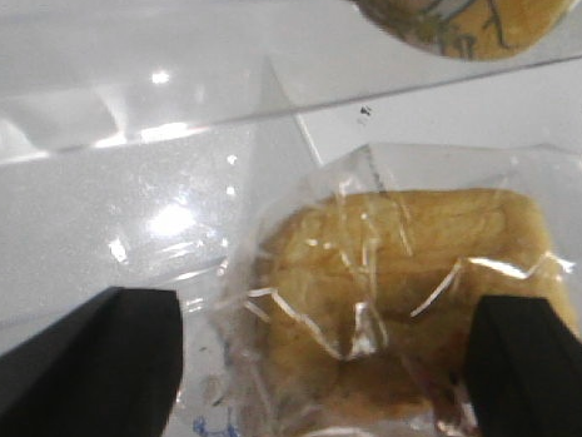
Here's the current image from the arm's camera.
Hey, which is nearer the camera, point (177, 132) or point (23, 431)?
Point (23, 431).
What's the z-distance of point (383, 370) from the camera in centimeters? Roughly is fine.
12 cm.
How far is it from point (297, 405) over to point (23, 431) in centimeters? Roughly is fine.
6 cm.
